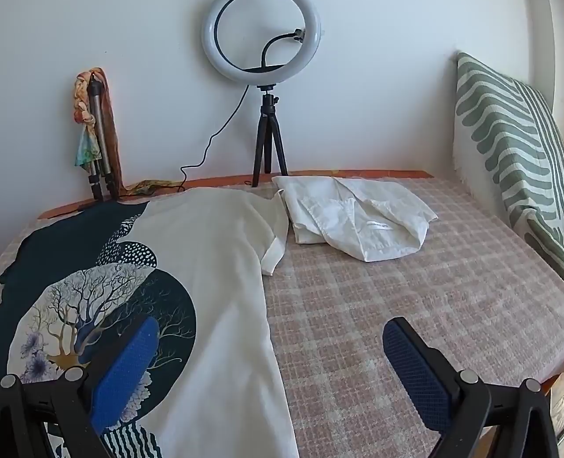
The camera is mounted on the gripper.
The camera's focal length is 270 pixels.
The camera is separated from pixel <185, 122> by fifty-nine centimetres.
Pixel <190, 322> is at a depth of twenty-seven centimetres.
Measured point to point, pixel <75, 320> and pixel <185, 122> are fifty centimetres apart.
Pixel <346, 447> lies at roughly sixteen centimetres from the camera.
